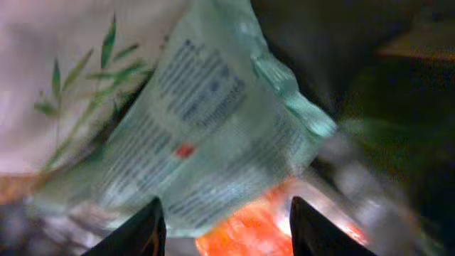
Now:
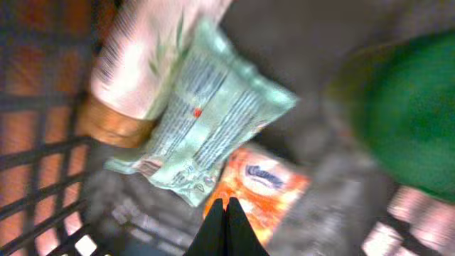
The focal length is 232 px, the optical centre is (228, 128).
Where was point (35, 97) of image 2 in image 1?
out of view
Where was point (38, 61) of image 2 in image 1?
out of view
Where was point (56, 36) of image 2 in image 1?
out of view
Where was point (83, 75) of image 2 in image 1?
out of view
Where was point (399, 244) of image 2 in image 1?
out of view
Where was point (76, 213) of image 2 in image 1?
out of view
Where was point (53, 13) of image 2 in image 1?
out of view
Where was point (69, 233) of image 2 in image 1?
out of view
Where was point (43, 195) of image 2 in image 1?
out of view
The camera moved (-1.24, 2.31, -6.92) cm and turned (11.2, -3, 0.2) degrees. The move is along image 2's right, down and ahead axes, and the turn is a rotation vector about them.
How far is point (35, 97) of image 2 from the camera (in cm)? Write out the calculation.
In image 1: out of view, so can't triangulate
Depth by eye ≈ 13.1 cm
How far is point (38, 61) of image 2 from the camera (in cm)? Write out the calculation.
In image 1: out of view, so can't triangulate
Depth by eye ≈ 12.4 cm
